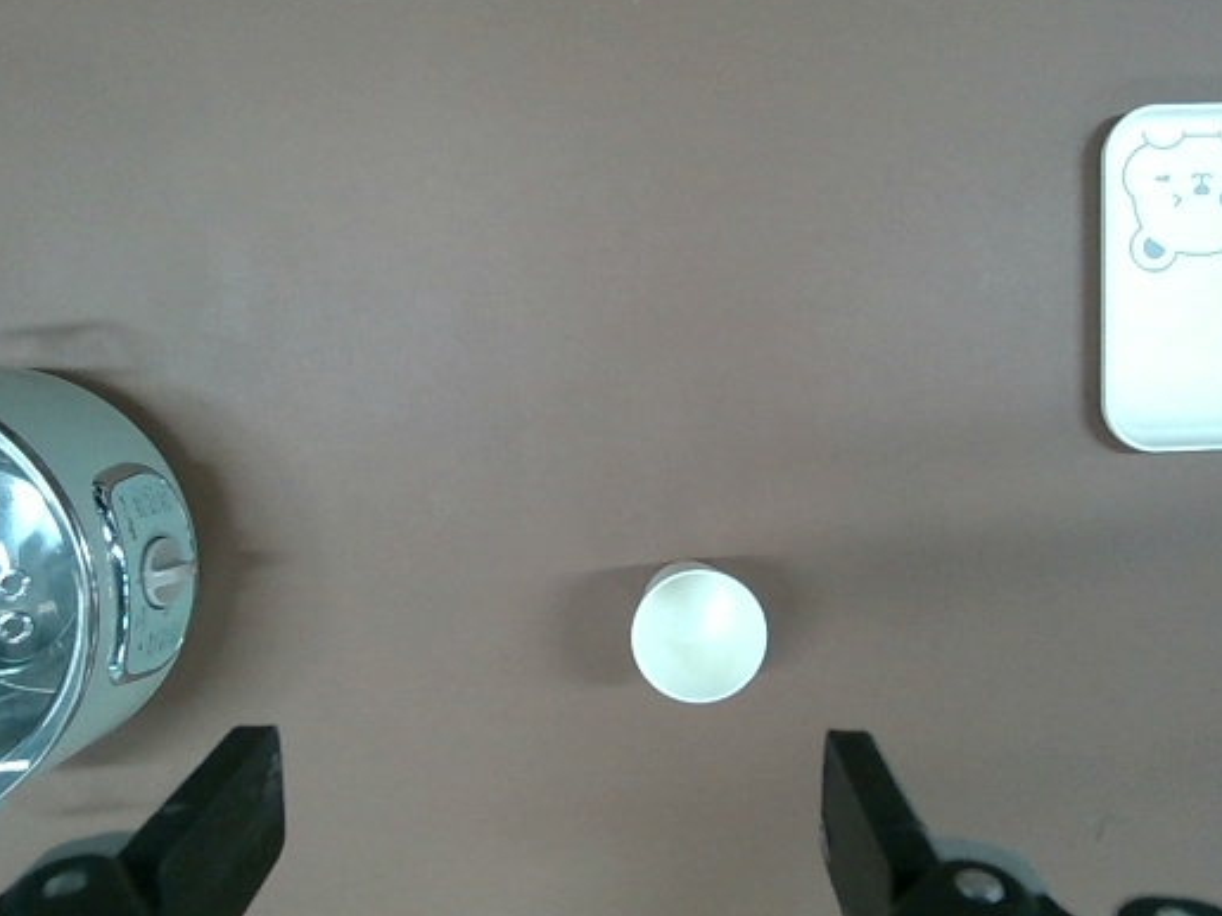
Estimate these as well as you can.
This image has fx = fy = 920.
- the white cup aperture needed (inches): 2.9
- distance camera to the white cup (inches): 20.5
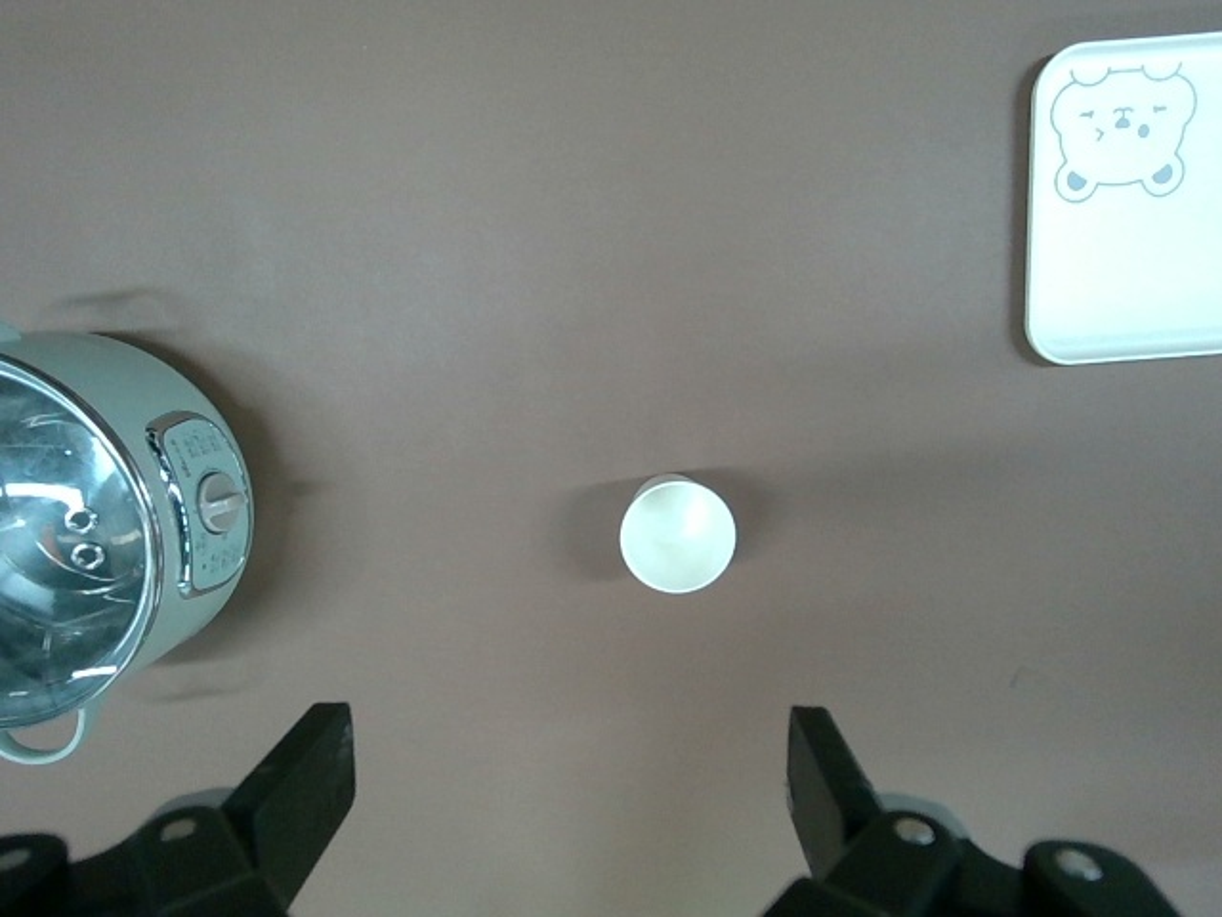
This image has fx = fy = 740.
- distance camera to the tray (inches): 20.6
